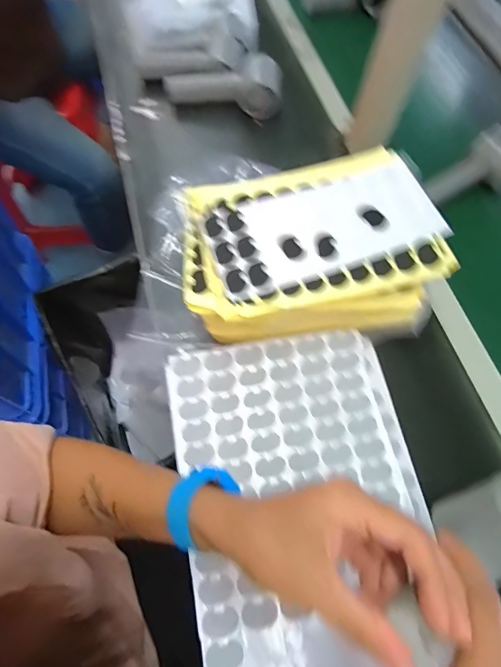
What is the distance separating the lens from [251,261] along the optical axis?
1.174 ft

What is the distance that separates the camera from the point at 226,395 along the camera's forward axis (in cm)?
38.8

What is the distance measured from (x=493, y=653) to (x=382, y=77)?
51.6 cm

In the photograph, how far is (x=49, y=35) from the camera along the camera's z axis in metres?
0.807

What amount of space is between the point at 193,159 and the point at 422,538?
0.612 m

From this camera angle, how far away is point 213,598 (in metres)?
0.316

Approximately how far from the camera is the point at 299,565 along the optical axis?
0.660 ft

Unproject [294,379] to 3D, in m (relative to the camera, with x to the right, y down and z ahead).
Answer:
(0.045, 0.047, 0.392)

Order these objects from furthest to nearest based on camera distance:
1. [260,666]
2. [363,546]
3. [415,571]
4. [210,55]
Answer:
[210,55], [260,666], [363,546], [415,571]

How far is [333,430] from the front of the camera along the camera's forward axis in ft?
1.234

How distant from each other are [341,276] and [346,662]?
0.314 metres

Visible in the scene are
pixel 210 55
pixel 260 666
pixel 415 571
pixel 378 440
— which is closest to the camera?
pixel 415 571

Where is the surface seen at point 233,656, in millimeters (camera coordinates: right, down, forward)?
(-13, 253, 301)

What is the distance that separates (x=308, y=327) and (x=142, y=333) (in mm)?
184

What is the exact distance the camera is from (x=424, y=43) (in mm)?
404

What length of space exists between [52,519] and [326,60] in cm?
86.0

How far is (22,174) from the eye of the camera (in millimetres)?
1458

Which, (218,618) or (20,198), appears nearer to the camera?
(218,618)

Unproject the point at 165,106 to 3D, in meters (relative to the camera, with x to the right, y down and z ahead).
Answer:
(-0.129, -0.345, 0.583)

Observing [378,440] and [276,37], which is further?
[276,37]

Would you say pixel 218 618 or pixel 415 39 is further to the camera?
pixel 415 39

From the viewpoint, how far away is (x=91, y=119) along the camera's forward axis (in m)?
1.128

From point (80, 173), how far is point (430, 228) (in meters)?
0.766
